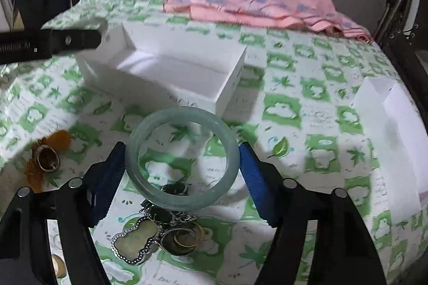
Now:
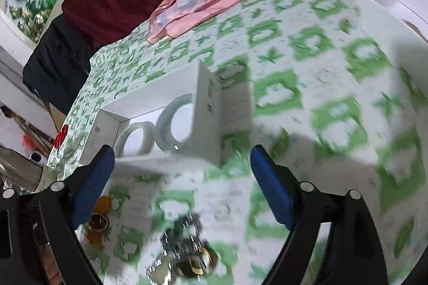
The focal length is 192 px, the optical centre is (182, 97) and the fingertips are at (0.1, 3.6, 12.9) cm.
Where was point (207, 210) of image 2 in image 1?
[205, 183]
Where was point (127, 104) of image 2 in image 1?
[146, 37]
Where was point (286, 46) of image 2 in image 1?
[297, 82]
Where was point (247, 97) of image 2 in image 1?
[257, 101]
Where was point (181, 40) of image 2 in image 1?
[199, 25]
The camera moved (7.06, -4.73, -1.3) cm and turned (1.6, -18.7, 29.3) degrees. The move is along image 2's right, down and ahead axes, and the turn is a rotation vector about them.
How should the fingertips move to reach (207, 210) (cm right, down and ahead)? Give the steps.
Same point in image 1: (205, 183)
Lens distortion: large, but it mostly cancels out here
With the camera's turn undone = (205, 183) rotated by (-1.6, 18.7, -29.3) degrees = (321, 159)
Disparity in x = 321 − 207 = 114 px
Pixels from centre = 321 − 182 = 139 px
Depth = (focal length × move right − pixels from centre × move ahead) ÷ disparity = (192 × 7.06 − 139 × (-1.3)) ÷ 114 = (1355.52 − (-180.7)) ÷ 114 = 1536.22 ÷ 114 = 13.5 cm
Right of the camera ≈ 2.1 cm
Down from the camera ≈ 9.2 cm
Offset = (right, down, depth) − fingertips = (2.1, 9.2, 13.5) − (0.1, 3.6, 12.9) = (2.0, 5.6, 0.6) cm
Between the fingers? no
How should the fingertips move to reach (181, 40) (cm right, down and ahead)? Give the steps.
Same point in image 1: (199, 25)
Lens distortion: small
With the camera's turn undone = (199, 25) rotated by (-1.6, 18.7, -29.3) degrees = (223, 12)
Disparity in x = 223 − 181 = 42 px
Pixels from centre = 223 − 182 = 41 px
Depth = (focal length × move right − pixels from centre × move ahead) ÷ disparity = (192 × 7.06 − 41 × (-1.3)) ÷ 42 = (1355.52 − (-53.3)) ÷ 42 = 1408.82 ÷ 42 = 33.5 cm
Right of the camera ≈ -0.1 cm
Down from the camera ≈ -10.3 cm
Offset = (right, down, depth) − fingertips = (-0.1, -10.3, 33.5) − (0.1, 3.6, 12.9) = (-0.2, -13.9, 20.6) cm
Between the fingers? no
